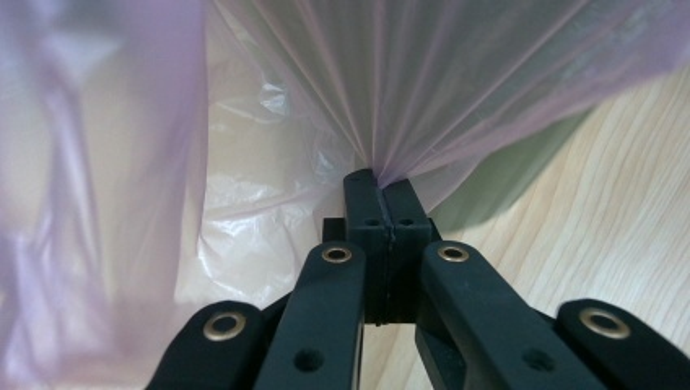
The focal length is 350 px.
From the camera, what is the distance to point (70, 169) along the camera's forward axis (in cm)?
19.6

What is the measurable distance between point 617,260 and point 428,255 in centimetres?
16.0

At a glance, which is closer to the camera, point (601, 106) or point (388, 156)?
point (388, 156)

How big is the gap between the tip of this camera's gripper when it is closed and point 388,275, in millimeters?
31

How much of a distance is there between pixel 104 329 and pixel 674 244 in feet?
0.962

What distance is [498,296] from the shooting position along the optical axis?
62mm

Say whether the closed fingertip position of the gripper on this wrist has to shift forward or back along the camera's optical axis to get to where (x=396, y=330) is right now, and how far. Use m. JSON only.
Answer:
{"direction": "forward", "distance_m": 0.055}

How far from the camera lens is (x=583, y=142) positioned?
222 millimetres

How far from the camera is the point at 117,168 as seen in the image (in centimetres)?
19.7

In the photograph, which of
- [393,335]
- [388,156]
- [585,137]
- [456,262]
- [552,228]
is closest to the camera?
[456,262]

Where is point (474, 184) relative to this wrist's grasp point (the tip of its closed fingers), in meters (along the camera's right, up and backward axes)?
(0.068, 0.014, -0.097)

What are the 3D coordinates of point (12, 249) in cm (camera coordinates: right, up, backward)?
(-17.4, -2.8, -18.3)

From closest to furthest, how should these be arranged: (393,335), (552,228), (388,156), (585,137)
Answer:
1. (388,156)
2. (393,335)
3. (552,228)
4. (585,137)

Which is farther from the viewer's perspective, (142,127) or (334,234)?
(142,127)

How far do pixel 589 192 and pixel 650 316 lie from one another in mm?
70

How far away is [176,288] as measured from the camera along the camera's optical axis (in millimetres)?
175

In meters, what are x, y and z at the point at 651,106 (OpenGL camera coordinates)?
(0.205, 0.060, -0.234)

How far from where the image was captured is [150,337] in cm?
17.2

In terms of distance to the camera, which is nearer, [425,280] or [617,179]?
[425,280]

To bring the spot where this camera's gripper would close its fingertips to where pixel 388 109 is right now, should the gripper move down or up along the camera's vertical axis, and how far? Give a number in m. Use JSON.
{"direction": "up", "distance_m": 0.032}

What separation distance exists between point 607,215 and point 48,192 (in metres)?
0.310

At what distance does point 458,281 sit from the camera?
67 mm

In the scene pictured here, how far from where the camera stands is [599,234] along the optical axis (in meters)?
0.188

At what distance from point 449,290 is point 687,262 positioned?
18.9 cm

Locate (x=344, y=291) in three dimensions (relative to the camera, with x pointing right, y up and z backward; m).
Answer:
(0.000, -0.018, -0.064)

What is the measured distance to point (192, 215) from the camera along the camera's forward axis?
18.1 cm
